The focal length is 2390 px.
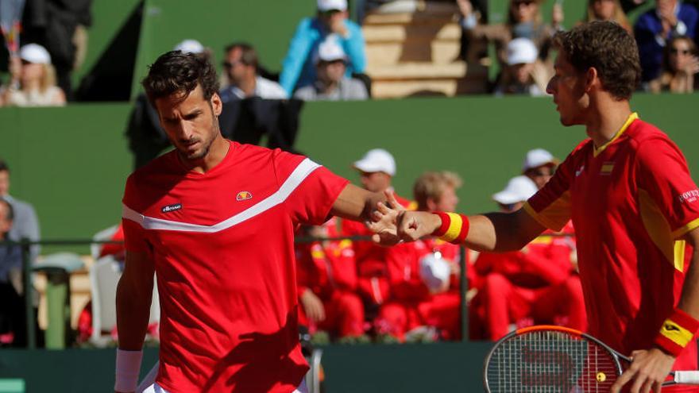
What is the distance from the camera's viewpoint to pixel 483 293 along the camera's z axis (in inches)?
628

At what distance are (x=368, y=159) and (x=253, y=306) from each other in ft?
29.9

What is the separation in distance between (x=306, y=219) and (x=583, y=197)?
116 centimetres

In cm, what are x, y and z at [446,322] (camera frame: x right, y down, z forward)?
(66, 86, 1636)

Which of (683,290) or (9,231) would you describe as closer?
(683,290)

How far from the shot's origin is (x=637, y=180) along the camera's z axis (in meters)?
8.04

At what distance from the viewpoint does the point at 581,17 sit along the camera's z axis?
22.2 m

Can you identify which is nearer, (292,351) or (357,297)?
(292,351)

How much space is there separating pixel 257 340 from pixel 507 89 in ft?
37.3

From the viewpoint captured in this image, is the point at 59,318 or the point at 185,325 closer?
the point at 185,325

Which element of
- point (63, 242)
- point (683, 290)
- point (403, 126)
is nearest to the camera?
point (683, 290)

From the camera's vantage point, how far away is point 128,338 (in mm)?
9445

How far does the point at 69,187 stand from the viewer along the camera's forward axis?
64.2ft

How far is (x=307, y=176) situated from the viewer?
29.7ft

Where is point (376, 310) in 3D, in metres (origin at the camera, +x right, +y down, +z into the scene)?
(0.18, 0.78, 16.36)

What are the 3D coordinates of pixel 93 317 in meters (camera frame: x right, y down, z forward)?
(-1.81, 0.86, 16.87)

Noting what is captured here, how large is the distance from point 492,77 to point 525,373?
43.4 ft

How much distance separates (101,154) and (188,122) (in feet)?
35.5

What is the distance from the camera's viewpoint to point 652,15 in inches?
820

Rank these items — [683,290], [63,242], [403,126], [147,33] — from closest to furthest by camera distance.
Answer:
[683,290] < [63,242] < [403,126] < [147,33]

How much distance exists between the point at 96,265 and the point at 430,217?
842 centimetres

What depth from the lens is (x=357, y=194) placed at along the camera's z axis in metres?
8.99

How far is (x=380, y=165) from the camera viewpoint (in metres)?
17.8
